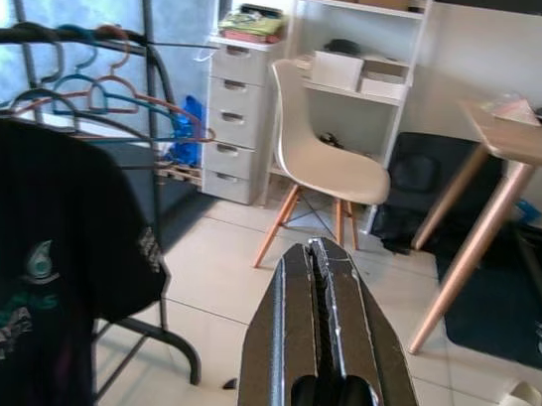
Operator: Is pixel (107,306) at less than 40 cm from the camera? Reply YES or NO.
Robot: NO
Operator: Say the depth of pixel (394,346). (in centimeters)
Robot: About 7.5 cm from the camera.
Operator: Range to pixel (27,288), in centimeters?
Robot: 54.8 cm.
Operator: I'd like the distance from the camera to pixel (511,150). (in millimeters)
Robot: 971 mm.
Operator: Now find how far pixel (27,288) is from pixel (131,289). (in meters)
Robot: roughly 0.146 m
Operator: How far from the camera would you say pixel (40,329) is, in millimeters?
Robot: Maybe 586 mm.
